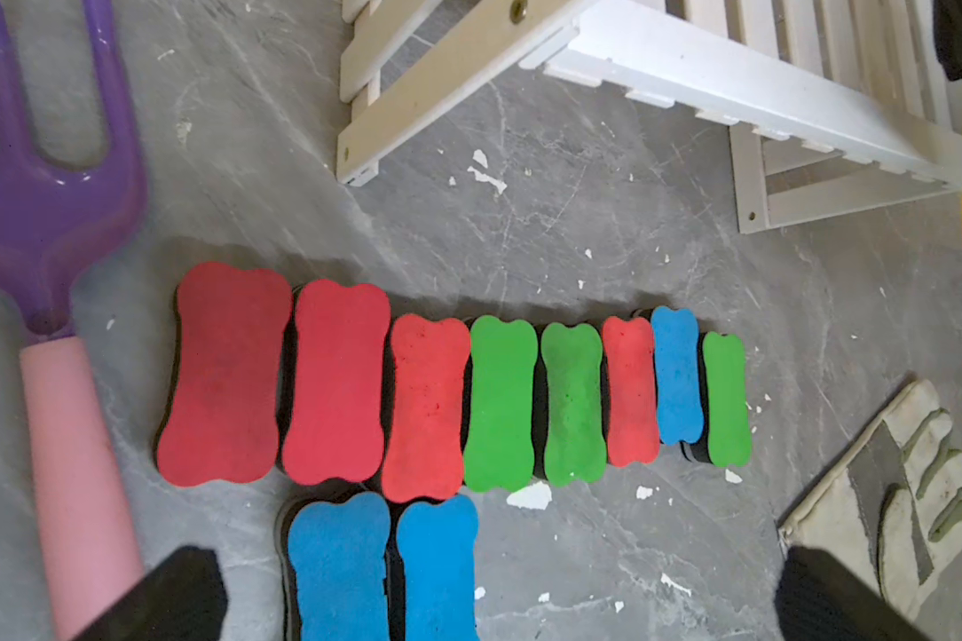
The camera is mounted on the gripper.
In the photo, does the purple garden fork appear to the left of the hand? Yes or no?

yes

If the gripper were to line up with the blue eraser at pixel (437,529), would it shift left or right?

left

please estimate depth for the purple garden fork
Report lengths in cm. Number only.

19.2

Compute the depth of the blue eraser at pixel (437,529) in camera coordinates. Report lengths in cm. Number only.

24.3

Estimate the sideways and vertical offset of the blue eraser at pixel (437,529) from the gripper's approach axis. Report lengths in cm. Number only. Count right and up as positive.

-2.1, -11.9

